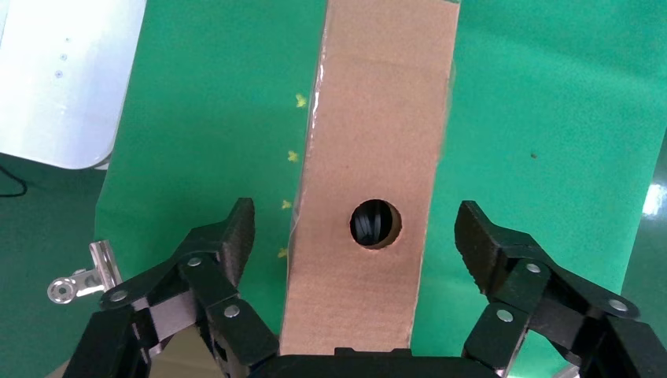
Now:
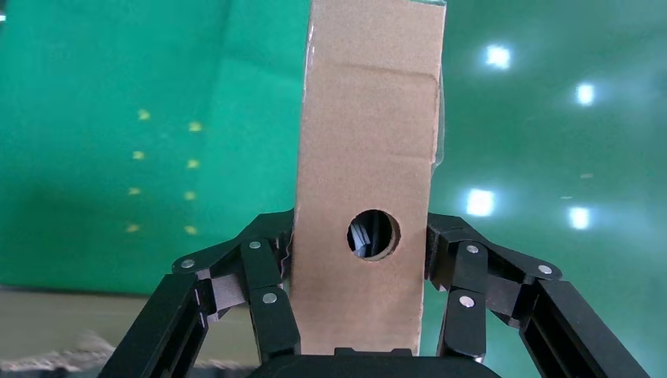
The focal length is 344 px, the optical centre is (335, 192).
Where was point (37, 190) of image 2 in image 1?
[172, 195]
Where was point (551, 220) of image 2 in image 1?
out of view
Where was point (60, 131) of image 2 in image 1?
[197, 121]
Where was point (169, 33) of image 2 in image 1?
out of view
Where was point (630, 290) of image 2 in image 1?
out of view
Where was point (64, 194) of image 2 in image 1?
[201, 201]
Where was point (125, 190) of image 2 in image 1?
[268, 200]
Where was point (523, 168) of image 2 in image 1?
out of view
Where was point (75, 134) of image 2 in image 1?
[213, 125]
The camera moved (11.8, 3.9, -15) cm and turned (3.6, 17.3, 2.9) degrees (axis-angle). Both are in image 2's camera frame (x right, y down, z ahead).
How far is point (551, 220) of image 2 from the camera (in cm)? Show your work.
Match in image 1: out of view, so can't triangulate
Estimated depth ≈ 71.7 cm
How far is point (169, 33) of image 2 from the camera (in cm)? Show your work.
Match in image 1: out of view, so can't triangulate
Estimated depth ≈ 49.8 cm
